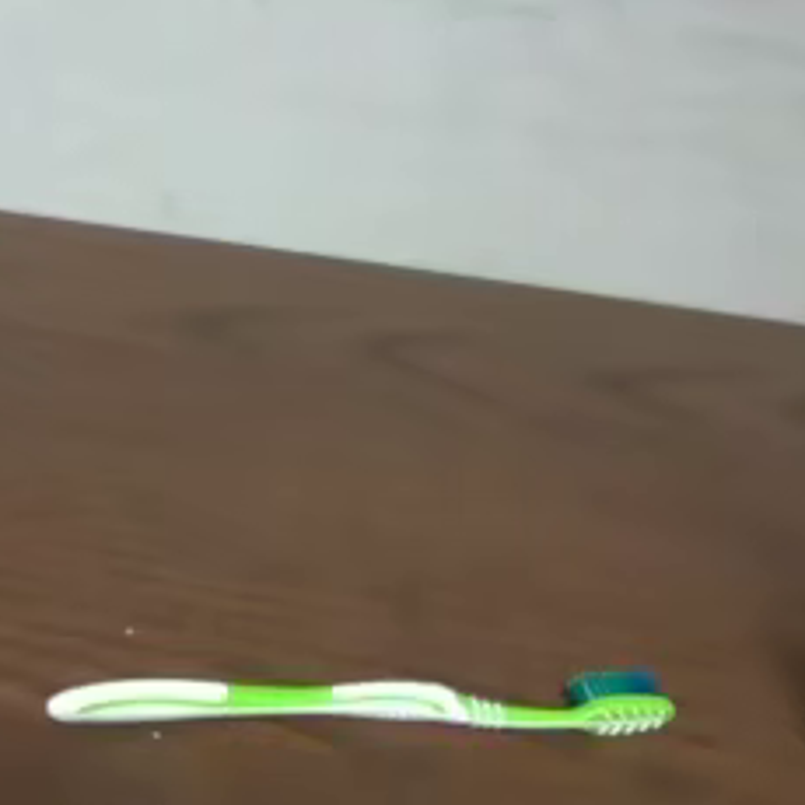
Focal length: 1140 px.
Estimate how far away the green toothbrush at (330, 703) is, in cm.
34.6
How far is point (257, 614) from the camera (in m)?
0.367
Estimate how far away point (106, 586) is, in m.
0.369
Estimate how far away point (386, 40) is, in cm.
55.1
